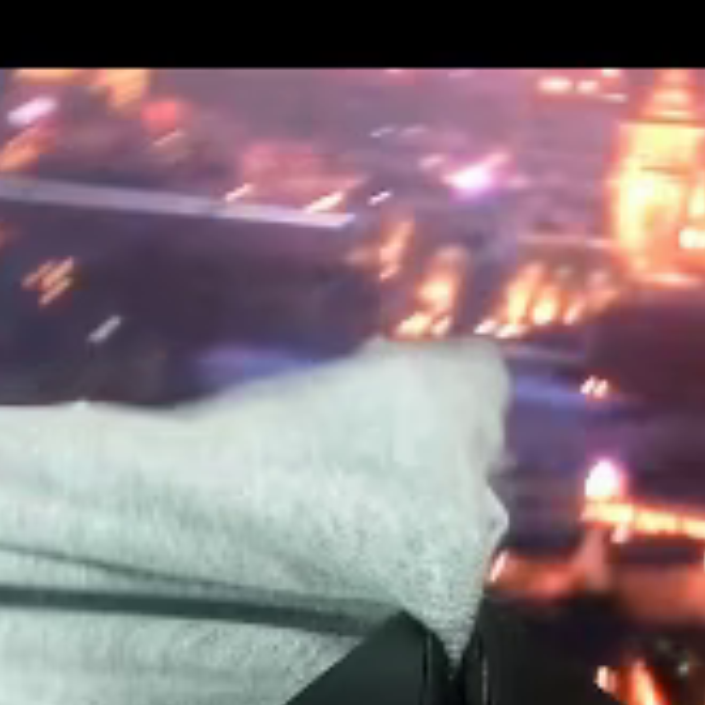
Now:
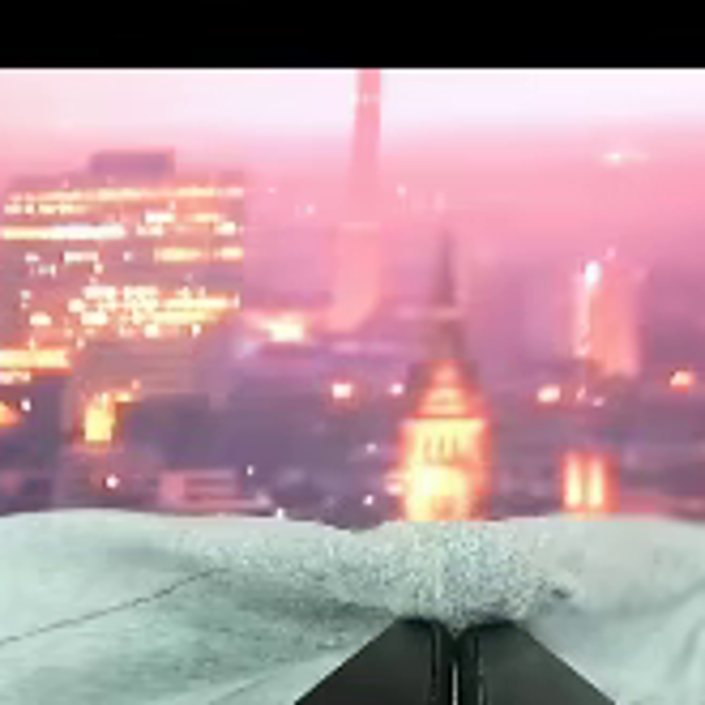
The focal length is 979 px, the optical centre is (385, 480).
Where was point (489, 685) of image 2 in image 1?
on the gripper
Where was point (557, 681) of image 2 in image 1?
on the gripper
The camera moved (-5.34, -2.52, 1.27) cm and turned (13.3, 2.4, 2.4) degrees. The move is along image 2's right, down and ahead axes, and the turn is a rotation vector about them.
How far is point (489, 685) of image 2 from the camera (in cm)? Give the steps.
Match in image 1: it moves with the camera, so can't triangulate
Estimated depth: about 12.9 cm
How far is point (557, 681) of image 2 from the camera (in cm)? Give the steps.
Match in image 1: it moves with the camera, so can't triangulate
Estimated depth: about 12.9 cm
